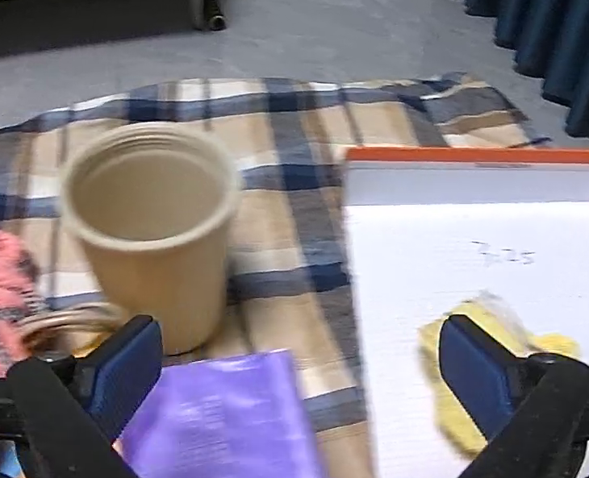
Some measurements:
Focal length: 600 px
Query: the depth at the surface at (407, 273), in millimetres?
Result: 369 mm.
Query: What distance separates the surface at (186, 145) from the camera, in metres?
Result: 0.300 m.
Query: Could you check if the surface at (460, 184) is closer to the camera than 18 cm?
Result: No.
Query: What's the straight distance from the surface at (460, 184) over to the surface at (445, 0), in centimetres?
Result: 133.5 cm.
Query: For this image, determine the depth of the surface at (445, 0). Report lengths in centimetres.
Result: 153.9 cm.
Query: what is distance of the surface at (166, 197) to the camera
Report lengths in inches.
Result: 12.4 in.
